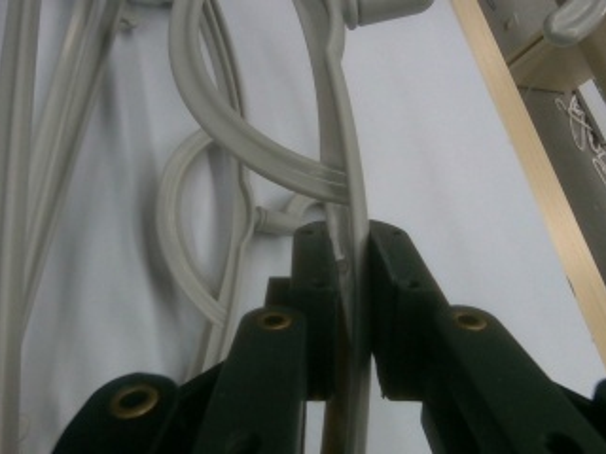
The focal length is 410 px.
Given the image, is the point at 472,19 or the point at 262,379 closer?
the point at 262,379

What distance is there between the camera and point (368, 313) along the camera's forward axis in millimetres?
91

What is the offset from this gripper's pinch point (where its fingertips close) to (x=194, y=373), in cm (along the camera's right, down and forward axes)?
(-6.3, 6.3, 8.8)

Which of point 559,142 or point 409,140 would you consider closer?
point 409,140

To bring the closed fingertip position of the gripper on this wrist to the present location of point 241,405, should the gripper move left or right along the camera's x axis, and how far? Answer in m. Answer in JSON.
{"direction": "left", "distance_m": 0.018}

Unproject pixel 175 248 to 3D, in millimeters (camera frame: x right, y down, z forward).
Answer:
(-64, 11, 208)

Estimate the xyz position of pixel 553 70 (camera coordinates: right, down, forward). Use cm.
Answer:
(106.6, -66.4, 172.5)

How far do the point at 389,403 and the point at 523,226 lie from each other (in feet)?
0.714

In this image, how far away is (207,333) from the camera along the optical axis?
0.206 metres

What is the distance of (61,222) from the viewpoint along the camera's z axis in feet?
0.668

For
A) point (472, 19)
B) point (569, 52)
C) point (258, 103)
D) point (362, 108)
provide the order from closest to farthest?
point (258, 103)
point (362, 108)
point (472, 19)
point (569, 52)

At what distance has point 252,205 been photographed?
0.775ft

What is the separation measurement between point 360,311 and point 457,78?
1.251 feet

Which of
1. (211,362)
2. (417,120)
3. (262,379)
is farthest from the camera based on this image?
(417,120)

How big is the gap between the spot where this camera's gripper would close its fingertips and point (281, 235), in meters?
0.142

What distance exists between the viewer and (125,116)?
23.8 centimetres

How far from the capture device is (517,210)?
37.0cm

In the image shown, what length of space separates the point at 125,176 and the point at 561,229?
418 mm

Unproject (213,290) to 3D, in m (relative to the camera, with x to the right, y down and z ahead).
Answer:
(-0.048, 0.034, 0.222)

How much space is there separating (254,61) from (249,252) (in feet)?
0.477

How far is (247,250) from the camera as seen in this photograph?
0.775 feet

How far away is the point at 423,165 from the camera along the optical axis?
0.336 meters

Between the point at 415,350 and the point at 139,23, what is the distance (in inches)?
10.78

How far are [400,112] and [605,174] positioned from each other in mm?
1970

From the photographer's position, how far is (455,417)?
0.063 m

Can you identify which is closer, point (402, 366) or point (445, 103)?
point (402, 366)

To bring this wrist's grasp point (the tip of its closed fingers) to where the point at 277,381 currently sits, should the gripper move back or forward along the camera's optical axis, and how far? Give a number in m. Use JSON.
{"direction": "back", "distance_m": 0.056}
